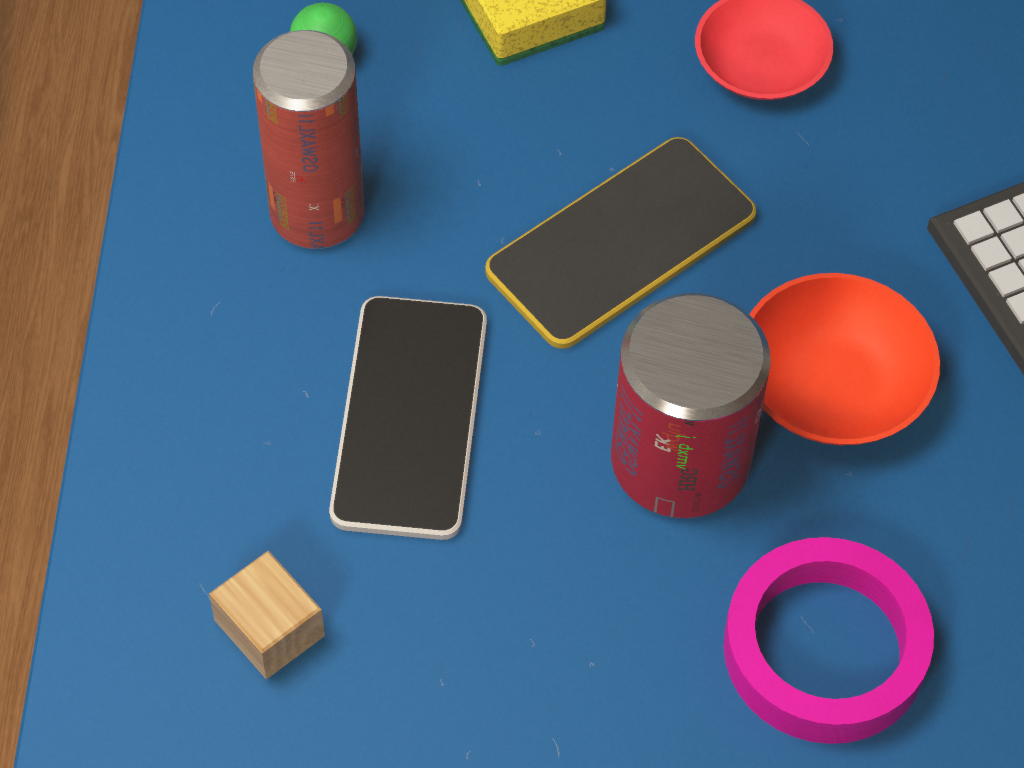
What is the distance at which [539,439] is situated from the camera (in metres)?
1.32

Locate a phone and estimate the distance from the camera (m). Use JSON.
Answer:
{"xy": [409, 418], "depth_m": 1.315}

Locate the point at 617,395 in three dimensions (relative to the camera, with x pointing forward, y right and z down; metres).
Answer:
(1.250, 0.053, 0.006)

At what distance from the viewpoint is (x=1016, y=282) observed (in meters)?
1.35

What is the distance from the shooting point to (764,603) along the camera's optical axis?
4.148 feet

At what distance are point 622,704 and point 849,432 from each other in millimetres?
198

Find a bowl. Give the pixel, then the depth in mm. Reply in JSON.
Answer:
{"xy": [764, 47], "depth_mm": 1453}

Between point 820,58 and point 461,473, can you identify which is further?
point 820,58

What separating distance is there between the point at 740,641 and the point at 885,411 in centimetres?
16.8

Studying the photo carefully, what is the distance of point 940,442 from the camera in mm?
1321

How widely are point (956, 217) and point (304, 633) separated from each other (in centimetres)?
43.8

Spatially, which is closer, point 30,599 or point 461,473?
point 461,473

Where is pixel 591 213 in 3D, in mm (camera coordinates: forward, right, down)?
(1385, 44, -95)

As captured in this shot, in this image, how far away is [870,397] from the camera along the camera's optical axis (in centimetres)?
133.0

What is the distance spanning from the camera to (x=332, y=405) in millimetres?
1328

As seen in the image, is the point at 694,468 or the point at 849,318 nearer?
the point at 694,468

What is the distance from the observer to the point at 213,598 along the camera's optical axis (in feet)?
4.04

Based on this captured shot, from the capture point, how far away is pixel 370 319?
1346 millimetres

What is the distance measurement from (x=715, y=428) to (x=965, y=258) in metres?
0.23
